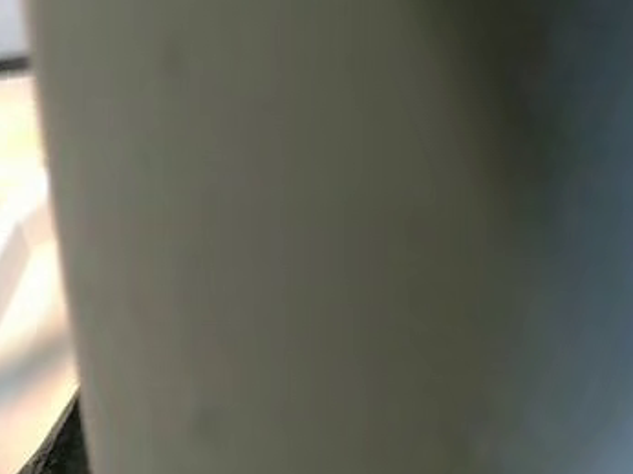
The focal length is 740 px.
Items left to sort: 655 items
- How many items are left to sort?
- There are 655 items left to sort.
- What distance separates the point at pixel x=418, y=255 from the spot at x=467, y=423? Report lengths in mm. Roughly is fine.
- About 13 millimeters.
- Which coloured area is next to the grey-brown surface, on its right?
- A blurry bluish area
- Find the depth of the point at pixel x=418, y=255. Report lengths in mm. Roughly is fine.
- About 49 millimeters.
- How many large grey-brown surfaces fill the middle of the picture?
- There is one.
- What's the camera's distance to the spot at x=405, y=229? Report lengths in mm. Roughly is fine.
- About 48 millimeters.
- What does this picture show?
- A blurry, plain grey-brown surface fills most of the view, with a bright strip along the left edge and a bluish area on the right.
